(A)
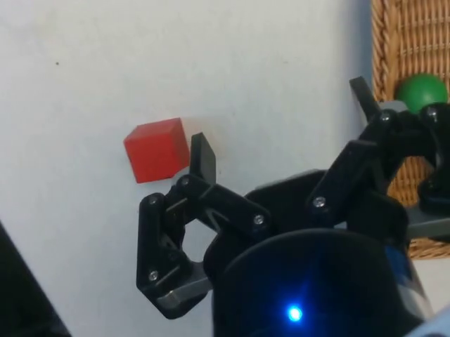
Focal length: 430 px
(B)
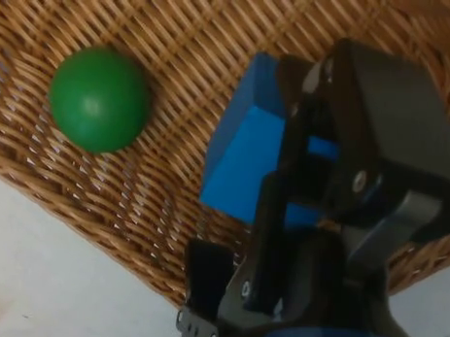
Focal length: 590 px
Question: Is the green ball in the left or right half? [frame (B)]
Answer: left

